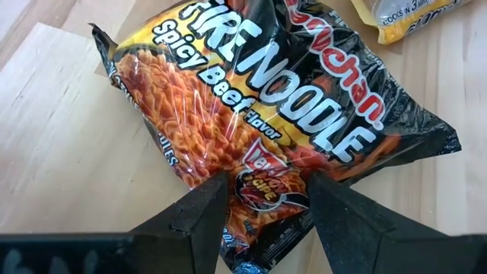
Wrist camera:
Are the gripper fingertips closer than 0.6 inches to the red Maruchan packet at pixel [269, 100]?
Nope.
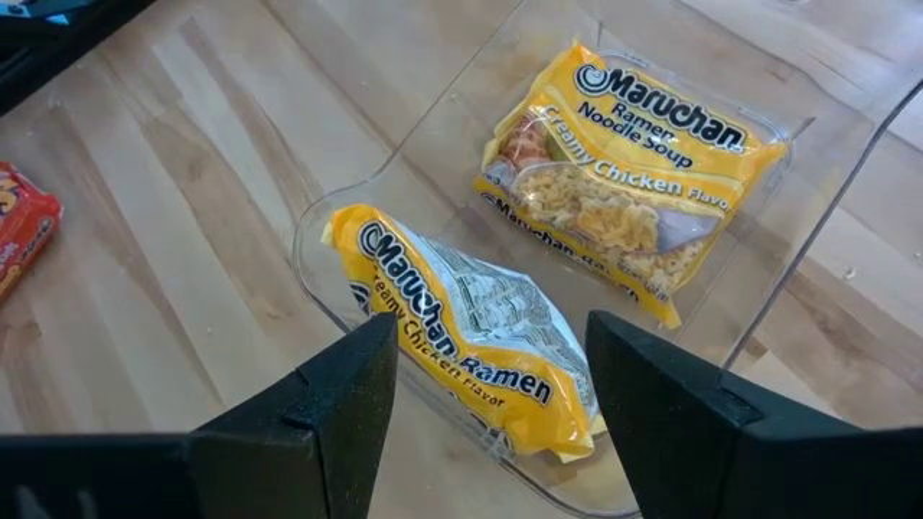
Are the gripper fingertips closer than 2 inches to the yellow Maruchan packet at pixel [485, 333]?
Nope.
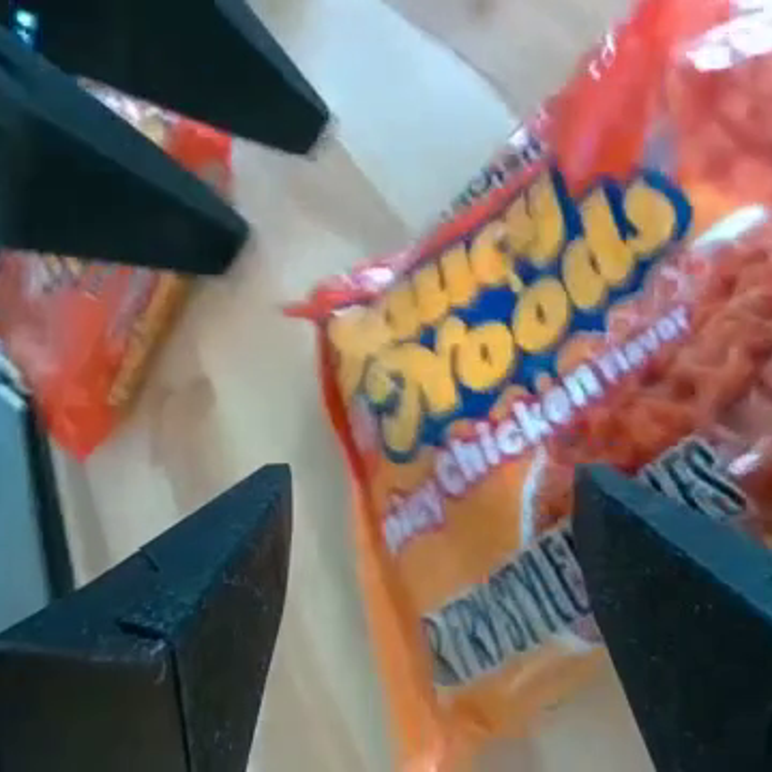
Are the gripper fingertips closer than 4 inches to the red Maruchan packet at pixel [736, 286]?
Yep.
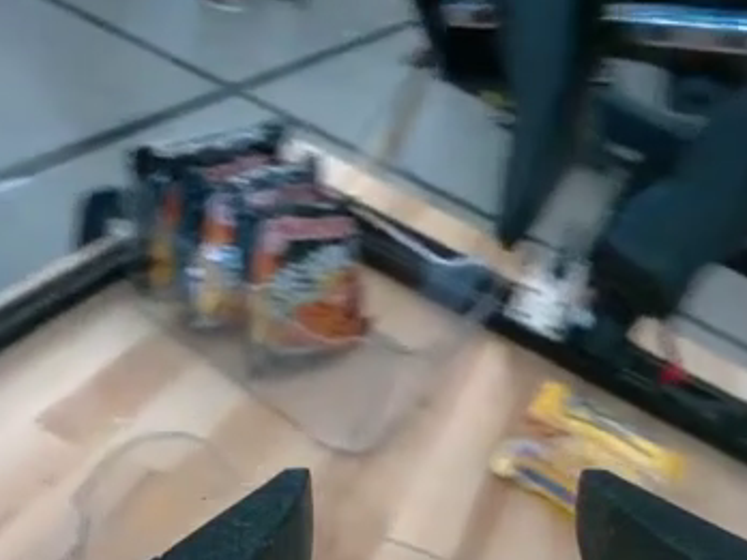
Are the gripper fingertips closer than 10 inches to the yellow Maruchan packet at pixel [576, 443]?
Nope.
